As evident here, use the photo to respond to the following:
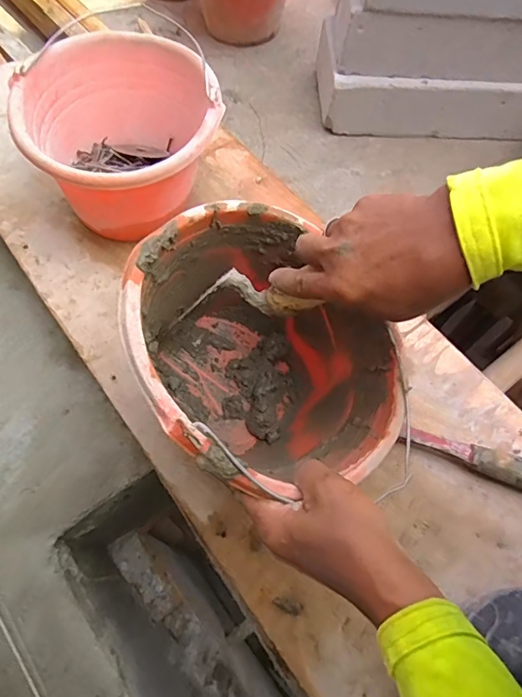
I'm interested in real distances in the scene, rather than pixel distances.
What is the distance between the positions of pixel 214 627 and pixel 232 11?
118.7 centimetres

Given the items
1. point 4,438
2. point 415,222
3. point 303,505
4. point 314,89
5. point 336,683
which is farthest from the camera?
point 314,89

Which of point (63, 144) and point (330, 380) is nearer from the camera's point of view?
point (330, 380)

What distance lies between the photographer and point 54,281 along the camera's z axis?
0.574 m

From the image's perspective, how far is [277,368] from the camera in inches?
21.29

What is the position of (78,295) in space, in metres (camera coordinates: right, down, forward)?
(-0.225, -0.065, 0.567)

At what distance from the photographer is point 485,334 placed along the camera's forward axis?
1.019 m

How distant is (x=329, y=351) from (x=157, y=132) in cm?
41.3

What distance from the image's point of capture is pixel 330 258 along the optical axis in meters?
0.319

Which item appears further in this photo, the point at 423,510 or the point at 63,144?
the point at 63,144

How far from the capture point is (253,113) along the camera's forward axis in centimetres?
88.0

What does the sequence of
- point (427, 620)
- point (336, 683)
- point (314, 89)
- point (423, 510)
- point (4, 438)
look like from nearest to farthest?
point (427, 620), point (336, 683), point (423, 510), point (4, 438), point (314, 89)

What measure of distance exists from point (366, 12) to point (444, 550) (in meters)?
0.734

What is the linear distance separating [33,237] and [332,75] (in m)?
0.559

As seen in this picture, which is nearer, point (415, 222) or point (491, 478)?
point (415, 222)

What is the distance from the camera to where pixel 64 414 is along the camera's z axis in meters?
0.589

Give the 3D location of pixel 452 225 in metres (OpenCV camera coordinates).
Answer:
(0.114, -0.074, 0.281)

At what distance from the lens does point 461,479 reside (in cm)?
52.2

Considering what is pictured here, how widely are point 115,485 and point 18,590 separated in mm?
139

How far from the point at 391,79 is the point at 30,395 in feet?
2.428

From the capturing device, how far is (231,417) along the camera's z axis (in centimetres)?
49.9

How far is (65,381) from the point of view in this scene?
0.611m

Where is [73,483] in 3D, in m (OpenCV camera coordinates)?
(-0.222, 0.159, 0.551)
